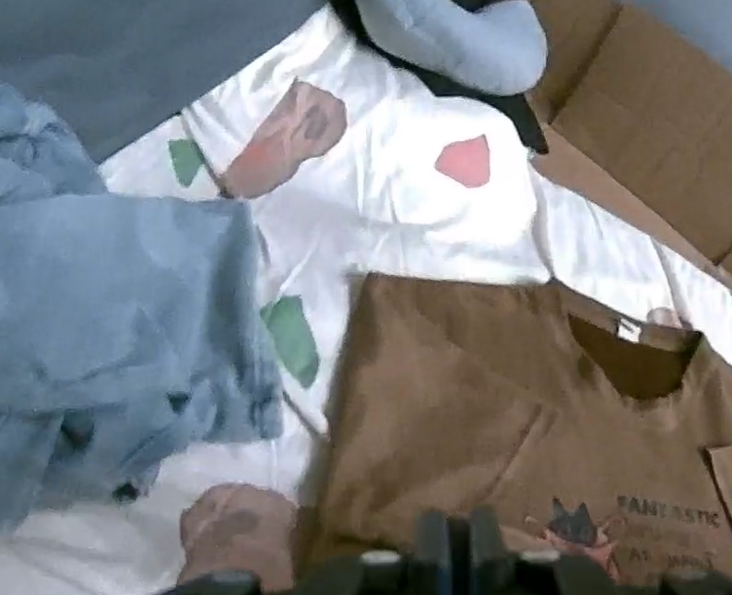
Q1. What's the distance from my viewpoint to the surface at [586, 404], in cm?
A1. Roughly 56.8 centimeters.

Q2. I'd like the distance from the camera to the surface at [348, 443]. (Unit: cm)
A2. Roughly 47.7 centimeters.

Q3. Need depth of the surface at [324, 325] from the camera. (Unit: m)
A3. Roughly 0.536 meters.

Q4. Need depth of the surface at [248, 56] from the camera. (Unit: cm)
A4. Roughly 61.9 centimeters.

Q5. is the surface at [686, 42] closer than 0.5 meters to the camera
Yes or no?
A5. No.

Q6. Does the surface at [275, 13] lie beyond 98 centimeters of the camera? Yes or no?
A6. No.

